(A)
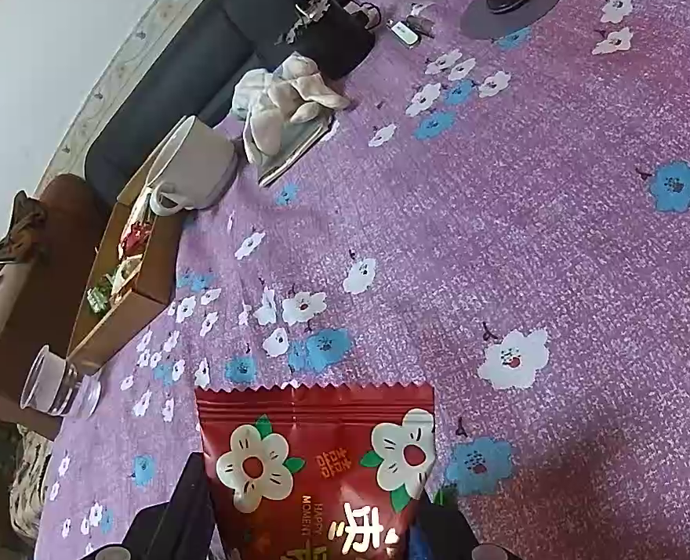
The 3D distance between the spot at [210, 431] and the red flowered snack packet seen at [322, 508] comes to 28 mm.
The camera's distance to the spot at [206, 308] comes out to 345 mm.
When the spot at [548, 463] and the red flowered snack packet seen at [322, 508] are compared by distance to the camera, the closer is the red flowered snack packet seen at [322, 508].
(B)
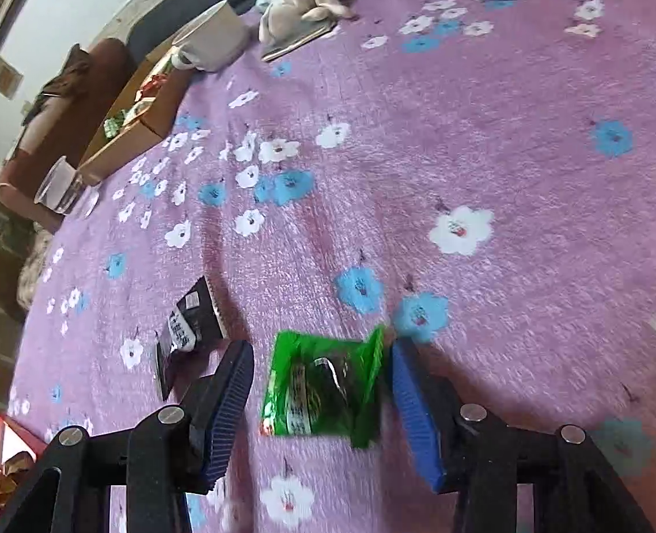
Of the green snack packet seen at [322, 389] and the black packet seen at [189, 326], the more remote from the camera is the black packet.
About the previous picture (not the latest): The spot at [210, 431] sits 94 mm from the camera.
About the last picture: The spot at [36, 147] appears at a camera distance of 961 mm.
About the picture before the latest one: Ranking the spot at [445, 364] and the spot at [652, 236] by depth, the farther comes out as the spot at [445, 364].
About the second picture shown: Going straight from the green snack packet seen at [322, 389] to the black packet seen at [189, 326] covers 83 mm.
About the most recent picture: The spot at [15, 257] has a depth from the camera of 2231 mm.
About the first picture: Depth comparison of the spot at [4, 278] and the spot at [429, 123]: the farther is the spot at [4, 278].
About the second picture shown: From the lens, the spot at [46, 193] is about 355 mm away.
